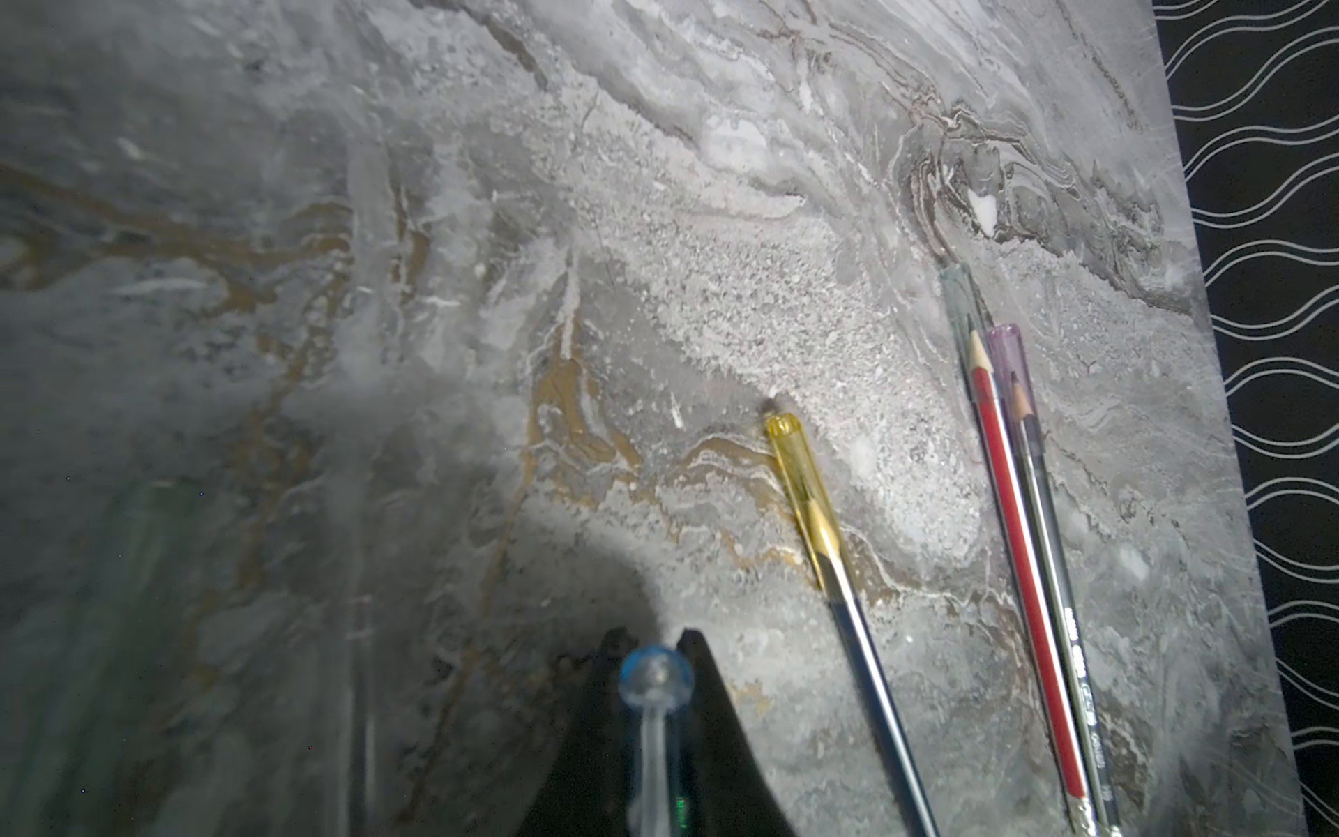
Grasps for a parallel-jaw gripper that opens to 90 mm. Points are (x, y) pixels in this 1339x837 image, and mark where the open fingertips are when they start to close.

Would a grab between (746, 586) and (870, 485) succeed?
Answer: Yes

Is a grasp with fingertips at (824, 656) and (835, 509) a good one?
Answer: No

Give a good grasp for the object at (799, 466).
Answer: [[786, 606], [863, 540]]

